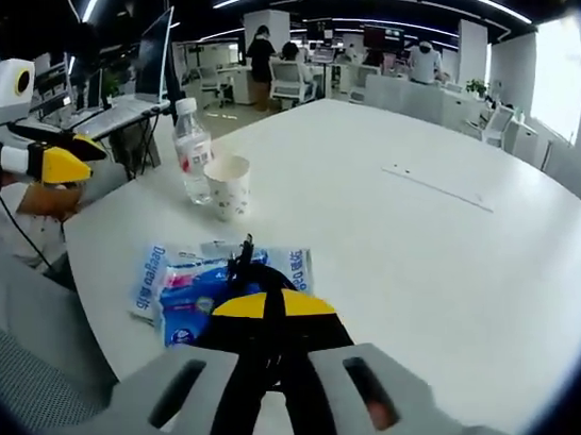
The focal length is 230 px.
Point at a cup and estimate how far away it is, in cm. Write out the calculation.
Pixel: (228, 171)
Opposite edges: (226, 156), (226, 220)
Size in the image = 220 - 156 = 64 px
Actual size: about 9.8 cm
Depth = focal length * actual size / size in the image = 230 * 9.8 / 64 = 35.2 cm
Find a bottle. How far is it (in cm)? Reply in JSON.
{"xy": [192, 138], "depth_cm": 31.4}
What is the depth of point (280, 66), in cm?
255.5
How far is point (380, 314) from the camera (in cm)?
19.4
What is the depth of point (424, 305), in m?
0.189
